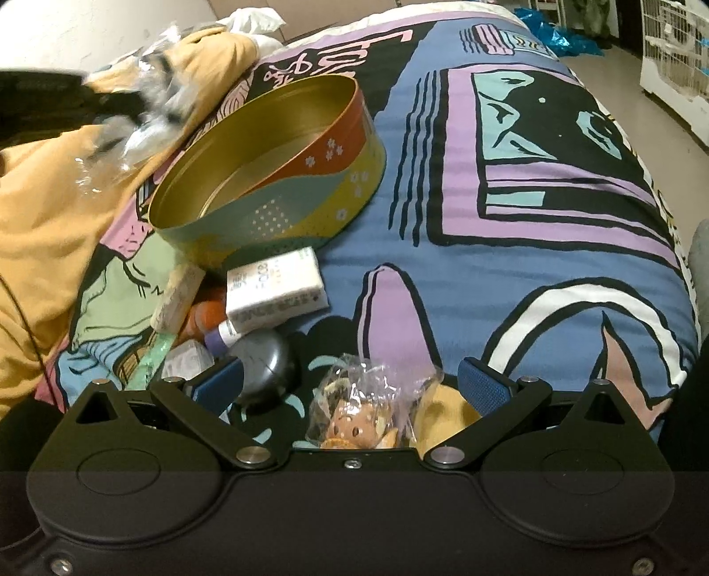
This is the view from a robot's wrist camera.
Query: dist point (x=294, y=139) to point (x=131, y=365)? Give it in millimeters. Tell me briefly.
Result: The actual distance between point (x=294, y=139) and point (x=131, y=365) is close to 365 millimetres.
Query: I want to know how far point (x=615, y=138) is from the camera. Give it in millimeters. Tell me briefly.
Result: From where the picture was taken, point (x=615, y=138) is about 257 millimetres away.
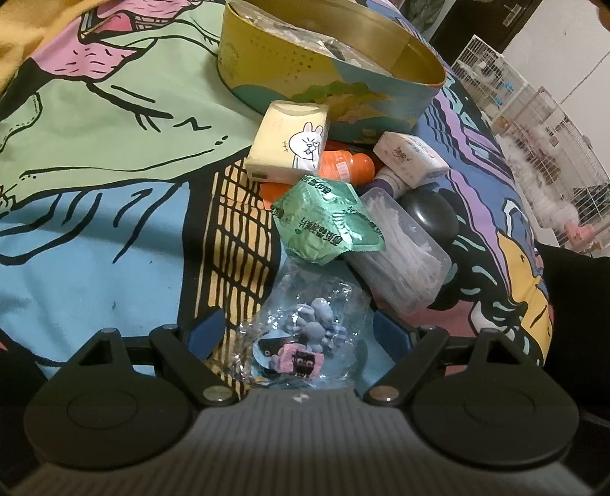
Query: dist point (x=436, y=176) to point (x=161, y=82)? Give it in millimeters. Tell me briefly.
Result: The actual distance between point (x=436, y=176) and point (x=161, y=82) is close to 289 millimetres.
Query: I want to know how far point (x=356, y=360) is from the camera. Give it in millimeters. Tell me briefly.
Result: From where the picture was taken, point (x=356, y=360) is about 164 millimetres away.
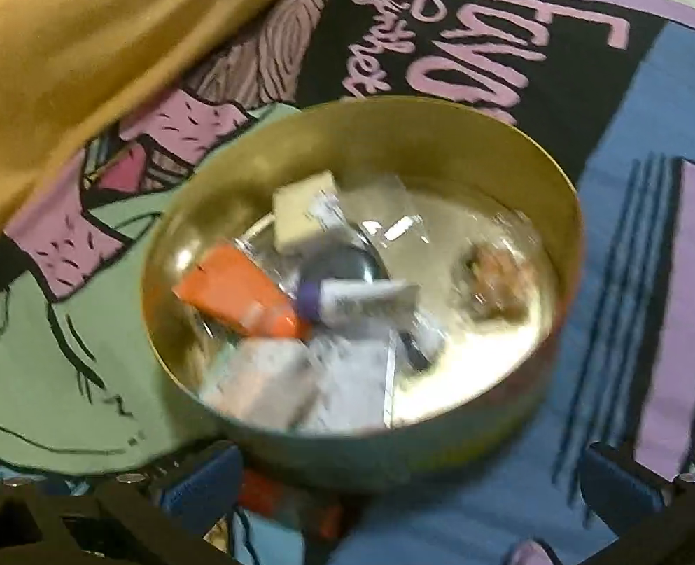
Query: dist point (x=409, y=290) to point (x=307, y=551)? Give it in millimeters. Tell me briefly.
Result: The actual distance between point (x=409, y=290) and point (x=307, y=551) is close to 161 millimetres.
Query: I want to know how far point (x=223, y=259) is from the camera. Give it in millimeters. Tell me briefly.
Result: From where the picture was taken, point (x=223, y=259) is about 355 millimetres away.
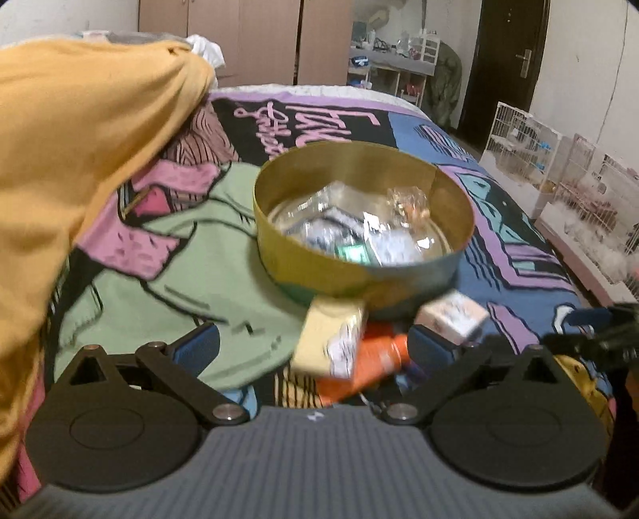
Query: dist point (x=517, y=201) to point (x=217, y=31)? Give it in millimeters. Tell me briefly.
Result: The actual distance between point (x=517, y=201) and point (x=217, y=31) is close to 2397 millimetres.
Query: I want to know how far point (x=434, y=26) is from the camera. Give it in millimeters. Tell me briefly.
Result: From where the picture was taken, point (x=434, y=26) is about 2237 millimetres away.
